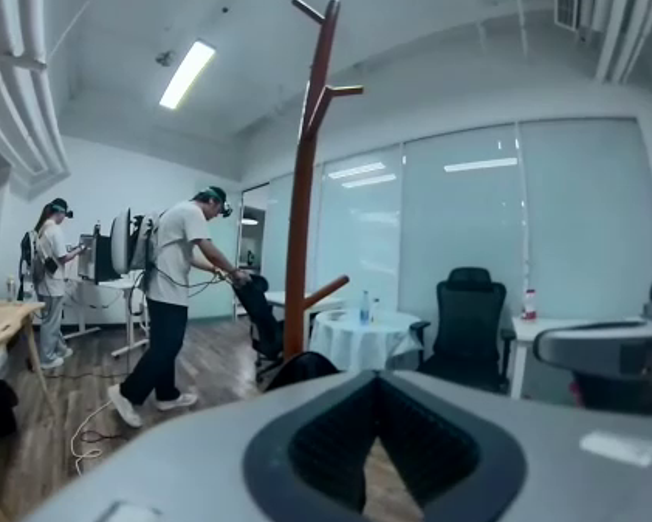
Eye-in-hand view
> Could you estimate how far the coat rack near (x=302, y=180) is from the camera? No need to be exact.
approx. 38 cm
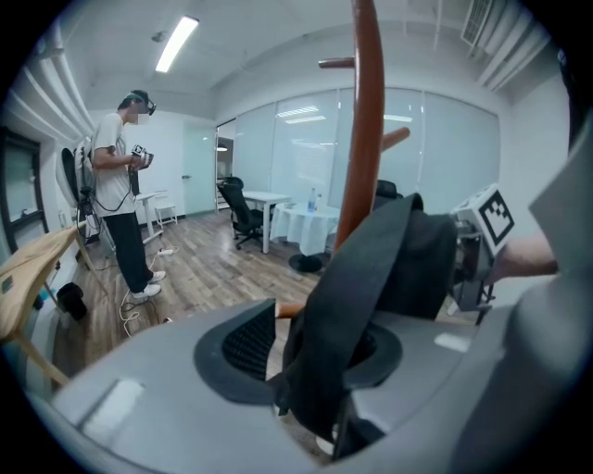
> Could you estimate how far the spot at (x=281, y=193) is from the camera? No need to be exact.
approx. 236 cm
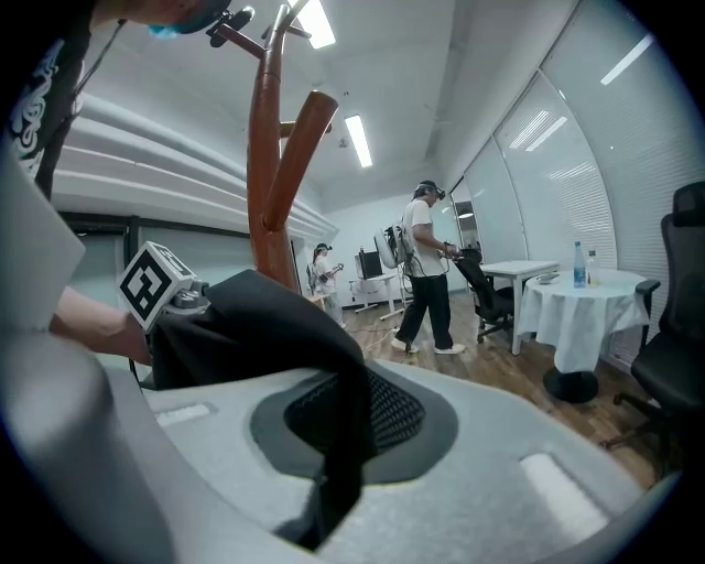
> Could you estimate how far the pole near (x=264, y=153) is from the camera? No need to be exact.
approx. 12 cm
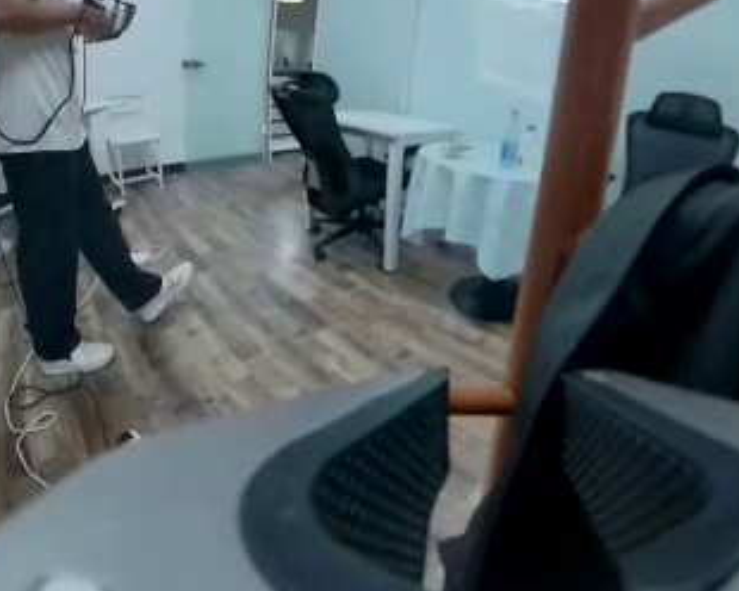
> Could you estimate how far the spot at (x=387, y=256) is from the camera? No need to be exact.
approx. 200 cm
